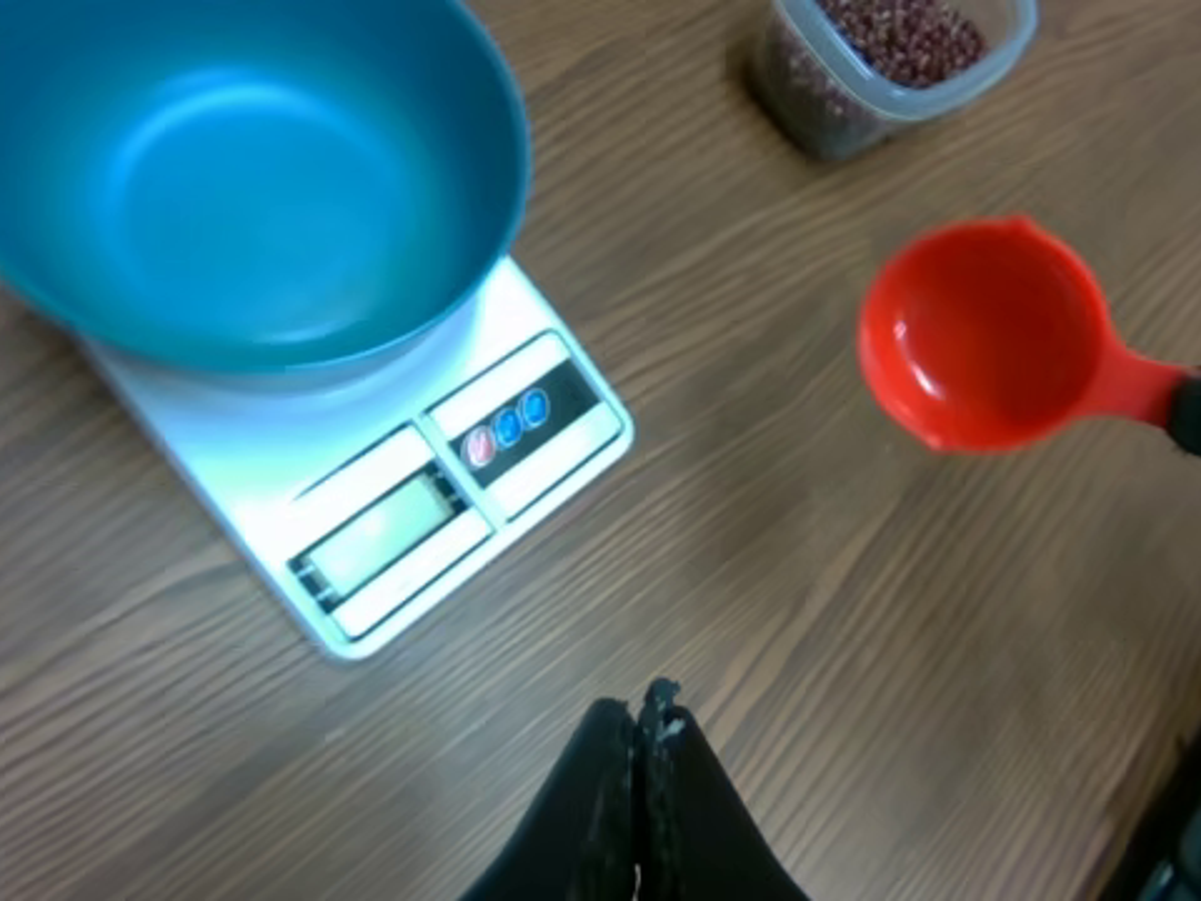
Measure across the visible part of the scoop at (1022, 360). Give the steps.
Actual size ≈ 6.1 cm
Edges: (1002, 218), (1034, 439)
Size in the image = √((1034 − 1002)² + (439 − 218)²) = 223 px
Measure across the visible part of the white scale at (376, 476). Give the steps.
Actual size ≈ 15.4 cm
Edges: (213, 515), (520, 269)
Size in the image = √((520 − 213)² + (515 − 269)²) = 393 px
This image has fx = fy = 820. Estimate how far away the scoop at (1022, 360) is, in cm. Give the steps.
Distance = focal length × actual size / size in the image = 820 × 6.1 / 223 = 22.4 cm
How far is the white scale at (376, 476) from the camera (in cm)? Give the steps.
Distance = focal length × actual size / size in the image = 820 × 15.4 / 393 = 32.1 cm
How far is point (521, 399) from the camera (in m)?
0.336
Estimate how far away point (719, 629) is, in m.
0.359
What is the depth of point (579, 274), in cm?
38.7
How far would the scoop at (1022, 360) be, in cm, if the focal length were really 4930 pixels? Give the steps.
Distance = focal length × actual size / size in the image = 4930 × 6.1 / 223 = 134.9 cm
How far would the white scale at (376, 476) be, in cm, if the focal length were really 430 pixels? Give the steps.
Distance = focal length × actual size / size in the image = 430 × 15.4 / 393 = 16.8 cm
